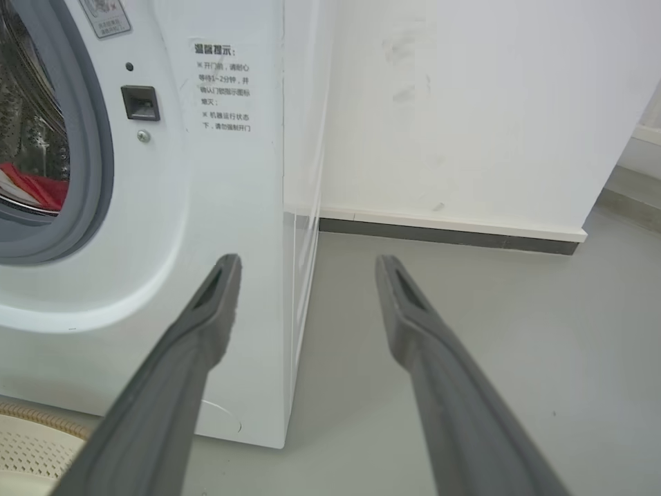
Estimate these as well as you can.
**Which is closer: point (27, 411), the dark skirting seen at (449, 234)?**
Point (27, 411) sits closer.

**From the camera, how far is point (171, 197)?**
Looks like 255 mm.

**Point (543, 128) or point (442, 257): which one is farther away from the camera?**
Point (442, 257).

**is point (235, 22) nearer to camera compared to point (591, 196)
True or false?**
true

